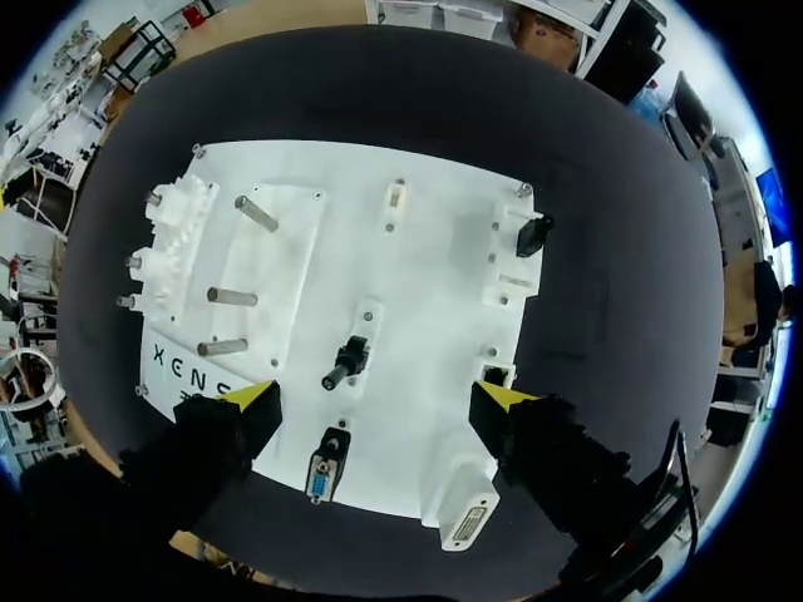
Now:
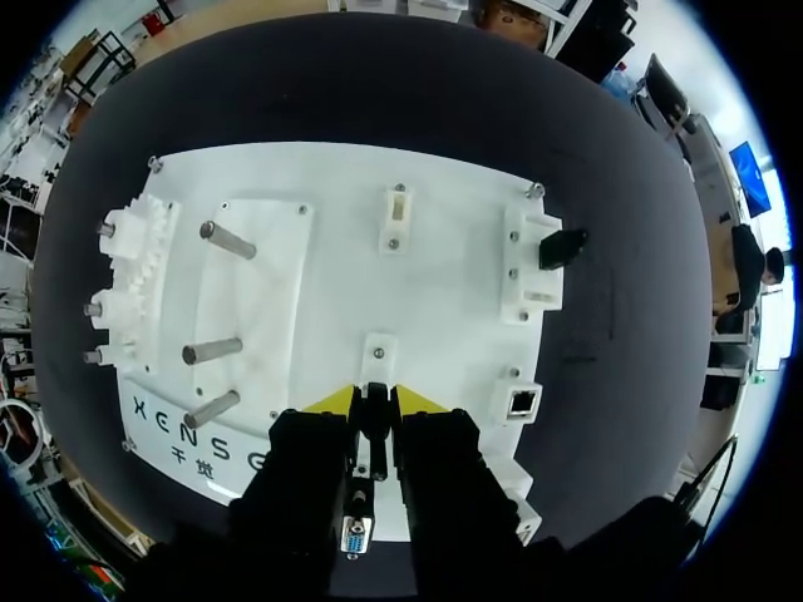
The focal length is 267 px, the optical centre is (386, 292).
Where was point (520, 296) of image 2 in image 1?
[495, 279]
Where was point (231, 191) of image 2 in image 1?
[262, 177]
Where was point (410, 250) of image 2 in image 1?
[405, 233]
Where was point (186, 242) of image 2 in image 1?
[220, 216]
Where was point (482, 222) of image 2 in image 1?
[471, 215]
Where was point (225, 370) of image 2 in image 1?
[239, 320]
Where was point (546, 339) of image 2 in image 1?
[527, 326]
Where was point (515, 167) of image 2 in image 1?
[511, 170]
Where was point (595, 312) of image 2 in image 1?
[584, 311]
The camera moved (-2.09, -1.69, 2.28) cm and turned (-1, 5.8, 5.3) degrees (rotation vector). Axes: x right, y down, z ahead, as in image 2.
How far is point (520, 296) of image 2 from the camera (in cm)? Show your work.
In image 1: (495, 279)
Lens distortion: too large to triangulate
Estimated depth: about 11.9 cm
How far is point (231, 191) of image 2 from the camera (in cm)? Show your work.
In image 1: (262, 177)
Lens distortion: too large to triangulate
Estimated depth: about 13.5 cm
